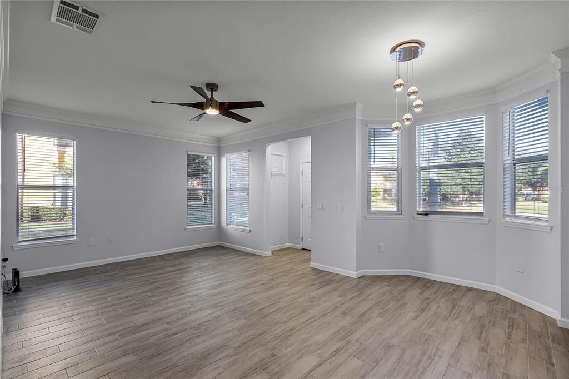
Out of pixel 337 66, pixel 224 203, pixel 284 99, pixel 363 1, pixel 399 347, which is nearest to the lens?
pixel 363 1

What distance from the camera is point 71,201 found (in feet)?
16.4

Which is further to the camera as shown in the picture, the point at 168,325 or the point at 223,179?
the point at 223,179

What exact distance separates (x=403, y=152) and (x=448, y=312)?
2.46 m

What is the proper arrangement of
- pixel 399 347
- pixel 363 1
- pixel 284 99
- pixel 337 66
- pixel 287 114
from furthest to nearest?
pixel 287 114, pixel 284 99, pixel 337 66, pixel 399 347, pixel 363 1

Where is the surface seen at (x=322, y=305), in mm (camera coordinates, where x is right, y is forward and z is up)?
(456, 3416, -1409)

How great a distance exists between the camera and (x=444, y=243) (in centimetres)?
427

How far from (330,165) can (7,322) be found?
4561 mm

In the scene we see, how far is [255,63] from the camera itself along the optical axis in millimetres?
3066

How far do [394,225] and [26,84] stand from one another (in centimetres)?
561

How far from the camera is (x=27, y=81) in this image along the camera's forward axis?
3.56 m

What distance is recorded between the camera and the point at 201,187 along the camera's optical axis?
6.87 meters

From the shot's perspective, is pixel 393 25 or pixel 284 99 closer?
pixel 393 25

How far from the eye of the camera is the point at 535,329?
2830 millimetres

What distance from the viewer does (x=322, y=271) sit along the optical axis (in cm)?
490

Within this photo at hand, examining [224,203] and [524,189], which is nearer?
[524,189]

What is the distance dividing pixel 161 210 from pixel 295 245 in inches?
127

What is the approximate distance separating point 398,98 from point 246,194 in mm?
3825

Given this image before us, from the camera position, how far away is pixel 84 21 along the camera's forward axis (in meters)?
2.31

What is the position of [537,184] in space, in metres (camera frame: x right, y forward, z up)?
(3.00, 3.33, 0.06)

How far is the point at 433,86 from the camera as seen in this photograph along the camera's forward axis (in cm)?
373

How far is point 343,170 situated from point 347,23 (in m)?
2.60

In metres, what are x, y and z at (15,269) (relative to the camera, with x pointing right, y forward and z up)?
(-3.69, 3.86, -1.10)
